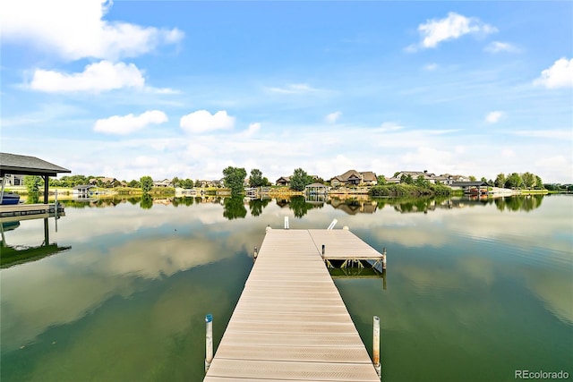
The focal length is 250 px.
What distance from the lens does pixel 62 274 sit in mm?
13086

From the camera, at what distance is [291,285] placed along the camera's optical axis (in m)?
9.33

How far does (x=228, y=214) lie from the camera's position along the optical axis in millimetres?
35812

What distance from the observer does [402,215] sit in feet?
113

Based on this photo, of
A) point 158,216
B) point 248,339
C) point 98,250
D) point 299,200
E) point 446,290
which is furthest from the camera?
point 299,200

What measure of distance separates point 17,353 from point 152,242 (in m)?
12.4

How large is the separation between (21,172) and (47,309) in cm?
3223

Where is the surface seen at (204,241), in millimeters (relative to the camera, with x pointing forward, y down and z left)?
(19906, 3933, 6426)

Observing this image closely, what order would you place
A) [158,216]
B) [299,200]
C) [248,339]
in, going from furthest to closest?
[299,200], [158,216], [248,339]

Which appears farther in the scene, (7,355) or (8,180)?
(8,180)

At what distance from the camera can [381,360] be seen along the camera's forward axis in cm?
676

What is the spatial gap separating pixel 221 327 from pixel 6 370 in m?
5.26

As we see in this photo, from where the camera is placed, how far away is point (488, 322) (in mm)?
8773

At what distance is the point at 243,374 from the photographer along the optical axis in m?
5.04

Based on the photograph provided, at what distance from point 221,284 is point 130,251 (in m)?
9.05

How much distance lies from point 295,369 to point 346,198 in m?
65.9

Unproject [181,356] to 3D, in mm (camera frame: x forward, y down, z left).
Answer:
(6906, 4508, 2863)

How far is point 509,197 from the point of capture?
243ft

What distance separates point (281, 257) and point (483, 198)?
80634mm

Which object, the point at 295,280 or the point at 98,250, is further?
the point at 98,250

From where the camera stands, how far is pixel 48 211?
3438 centimetres

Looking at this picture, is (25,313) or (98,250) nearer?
(25,313)

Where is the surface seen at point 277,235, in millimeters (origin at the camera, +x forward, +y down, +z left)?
(17906, 3159, 663)
